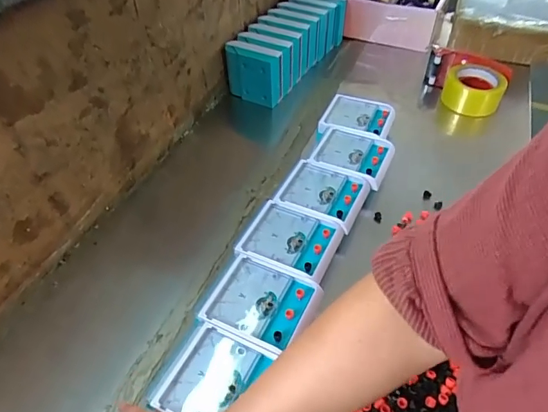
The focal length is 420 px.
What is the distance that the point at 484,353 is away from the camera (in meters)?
0.27

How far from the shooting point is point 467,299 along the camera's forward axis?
0.26 meters

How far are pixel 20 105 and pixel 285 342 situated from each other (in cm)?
39.4

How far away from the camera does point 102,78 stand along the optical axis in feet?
1.85

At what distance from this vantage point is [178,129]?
75.3 cm

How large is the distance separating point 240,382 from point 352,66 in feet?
2.69

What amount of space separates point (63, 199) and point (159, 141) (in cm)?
20.0

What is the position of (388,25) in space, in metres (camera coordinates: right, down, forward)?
(0.259, -0.410, 0.954)

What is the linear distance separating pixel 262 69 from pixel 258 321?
49.5 cm

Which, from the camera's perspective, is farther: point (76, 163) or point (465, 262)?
point (76, 163)

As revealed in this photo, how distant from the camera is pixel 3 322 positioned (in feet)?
1.70

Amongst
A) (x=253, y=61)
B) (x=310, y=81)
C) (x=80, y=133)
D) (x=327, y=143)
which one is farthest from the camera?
(x=310, y=81)

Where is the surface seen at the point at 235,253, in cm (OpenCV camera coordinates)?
(-5.0, 6.3, 55.0)

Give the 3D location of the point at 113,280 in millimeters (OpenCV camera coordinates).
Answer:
(-255, 118, 668)

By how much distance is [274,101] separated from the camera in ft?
2.79

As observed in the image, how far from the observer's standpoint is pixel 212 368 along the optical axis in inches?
17.77

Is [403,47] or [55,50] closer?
[55,50]

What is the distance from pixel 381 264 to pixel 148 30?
1.689 ft

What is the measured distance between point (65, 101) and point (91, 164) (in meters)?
0.10

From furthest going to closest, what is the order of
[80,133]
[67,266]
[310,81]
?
[310,81]
[67,266]
[80,133]

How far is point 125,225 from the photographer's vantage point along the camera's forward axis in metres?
0.68

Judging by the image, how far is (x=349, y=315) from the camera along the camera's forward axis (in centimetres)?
30.3

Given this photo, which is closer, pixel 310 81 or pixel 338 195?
pixel 338 195
